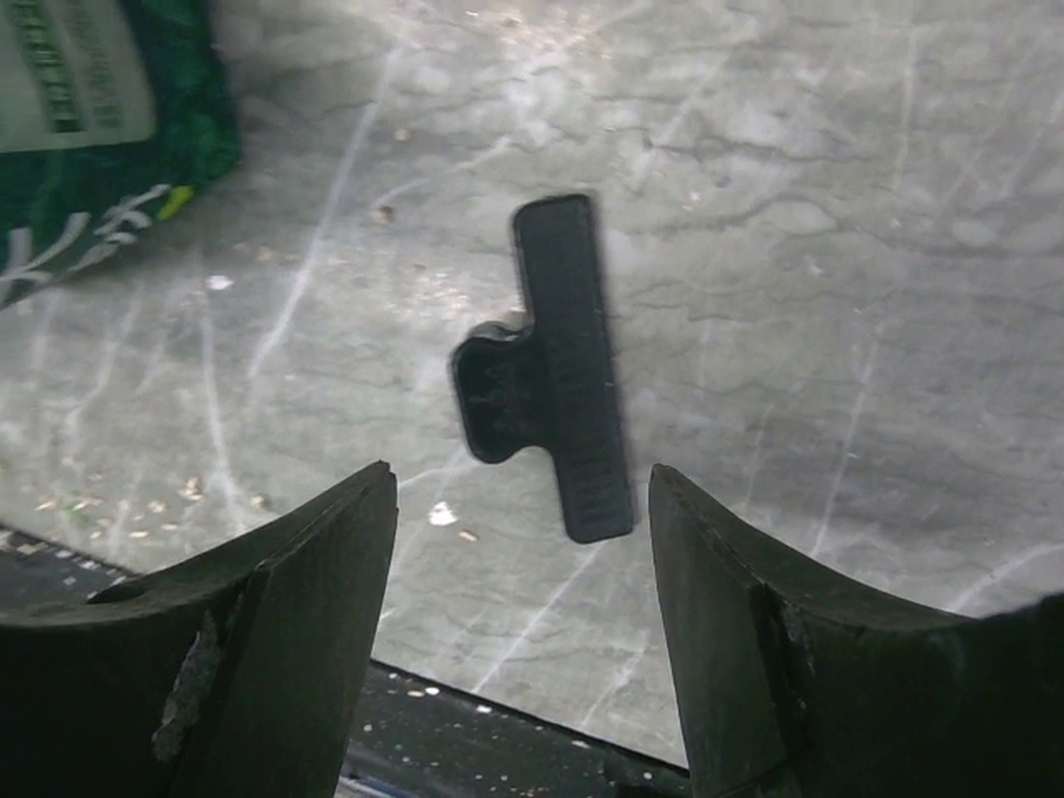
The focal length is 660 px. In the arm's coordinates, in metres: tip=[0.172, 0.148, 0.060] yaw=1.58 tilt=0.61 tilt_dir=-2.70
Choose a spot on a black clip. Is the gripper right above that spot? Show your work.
Black clip: pixel (551, 369)
Spot straight below the gripper: (566, 416)
Gap right in the image ≈ -0.004 m
Gap up in the image ≈ 0.014 m
Image right, in the arm's axes = (cos(yaw), sin(yaw)) = (cos(1.58), sin(1.58)) = (-0.009, 1.000)
Image up, in the arm's axes = (-sin(yaw), cos(yaw)) = (-1.000, -0.009)
Move = gap right * image right + gap up * image up = -0.004 * (-0.009, 1.000) + 0.014 * (-1.000, -0.009) = (-0.014, -0.004) m
New position = tip + move = (0.172, 0.148) + (-0.014, -0.004) = (0.158, 0.144) m
Distance to move = sqrt((-0.014)^2 + (-0.004)^2) = 0.015 m
Lined up (within 0.02 m)? 0.015 < 0.02, so yes
